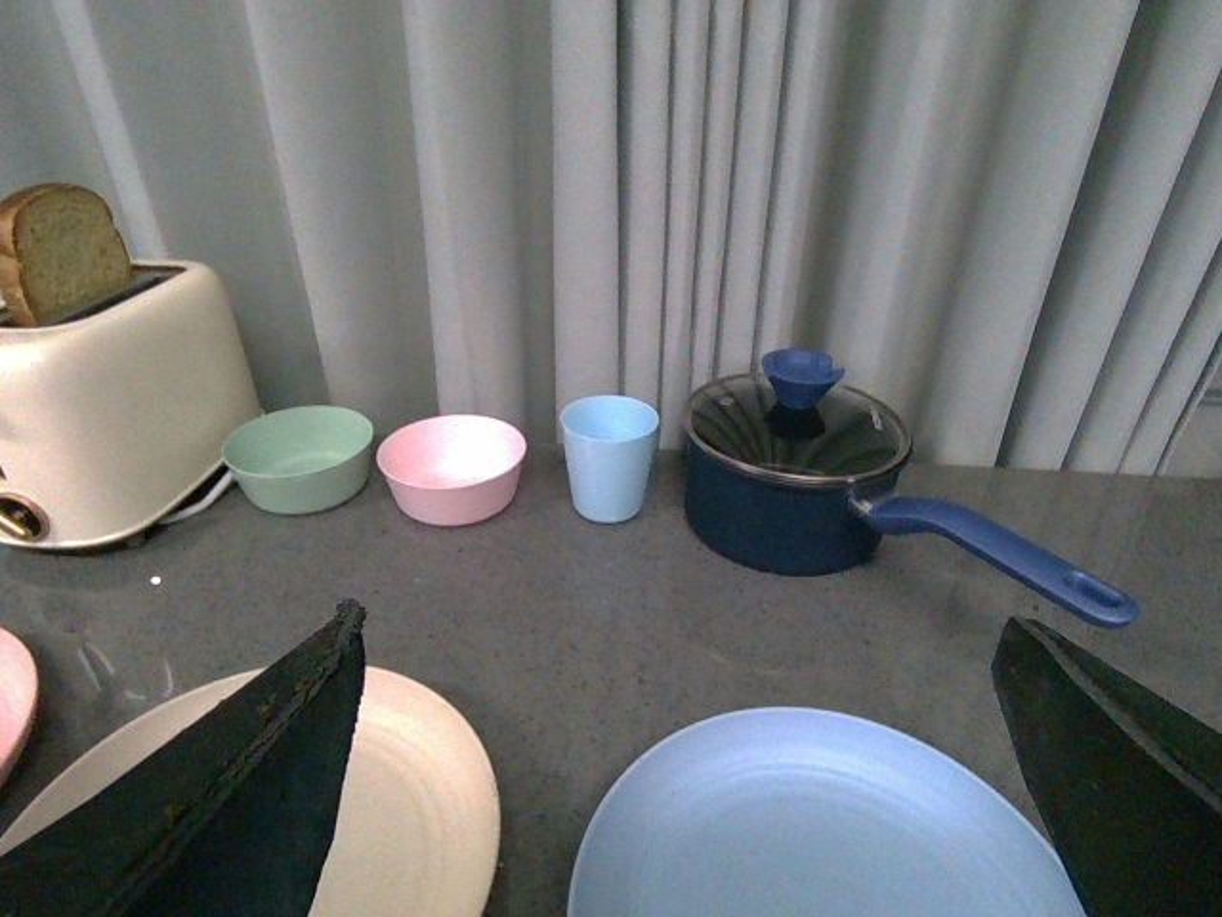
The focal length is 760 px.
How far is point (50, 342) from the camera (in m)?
0.48
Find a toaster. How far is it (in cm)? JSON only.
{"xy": [125, 396], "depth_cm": 52.8}
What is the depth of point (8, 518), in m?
0.52
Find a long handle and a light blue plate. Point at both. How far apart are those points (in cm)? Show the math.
Long handle: at (1054, 577), depth ≈ 41.5 cm
Light blue plate: at (770, 810), depth ≈ 37.7 cm
Gap in the image plane ≈ 19.8 cm
Depth gap = 41.5 − 37.7 = 3.8 cm
Straight-line distance = √(gap in the image plane² + depth gap²) = √(19.8² + 3.8²) = 20.2 cm
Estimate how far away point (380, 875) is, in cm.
34.3
